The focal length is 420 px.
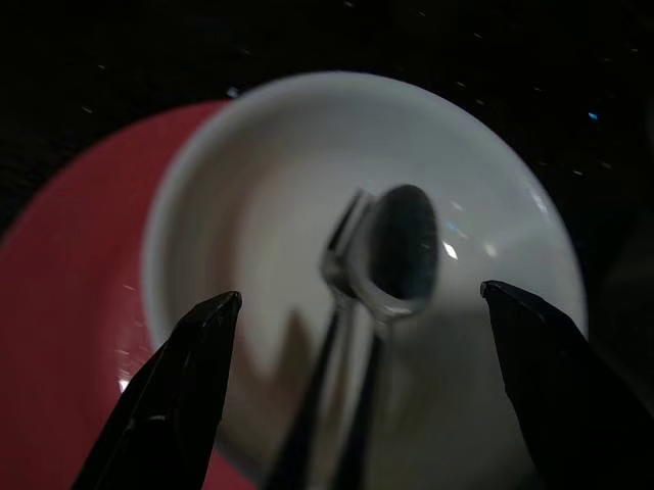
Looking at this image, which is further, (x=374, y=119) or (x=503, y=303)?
(x=374, y=119)

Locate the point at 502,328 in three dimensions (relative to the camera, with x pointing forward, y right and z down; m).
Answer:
(0.100, 0.043, 0.022)

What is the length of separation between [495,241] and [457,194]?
24 mm

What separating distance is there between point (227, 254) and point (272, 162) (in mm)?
40

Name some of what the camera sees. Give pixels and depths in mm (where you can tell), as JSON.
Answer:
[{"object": "metal spoon", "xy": [400, 251]}, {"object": "metal fork", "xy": [339, 254], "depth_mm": 155}]

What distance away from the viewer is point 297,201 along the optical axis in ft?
0.553

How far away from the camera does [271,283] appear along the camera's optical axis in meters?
0.156

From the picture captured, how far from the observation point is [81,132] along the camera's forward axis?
0.589ft

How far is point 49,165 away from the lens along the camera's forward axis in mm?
167

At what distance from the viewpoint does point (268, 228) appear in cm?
16.2

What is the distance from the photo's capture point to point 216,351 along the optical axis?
0.090m

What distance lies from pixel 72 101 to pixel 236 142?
0.328ft

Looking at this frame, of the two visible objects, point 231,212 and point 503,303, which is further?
point 231,212

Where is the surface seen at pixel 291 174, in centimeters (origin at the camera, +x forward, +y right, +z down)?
(16.7, -1.4, -2.6)

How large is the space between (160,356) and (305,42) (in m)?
0.219

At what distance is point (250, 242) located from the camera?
0.517 feet

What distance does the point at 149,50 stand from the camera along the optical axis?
21.1cm

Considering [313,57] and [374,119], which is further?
[313,57]
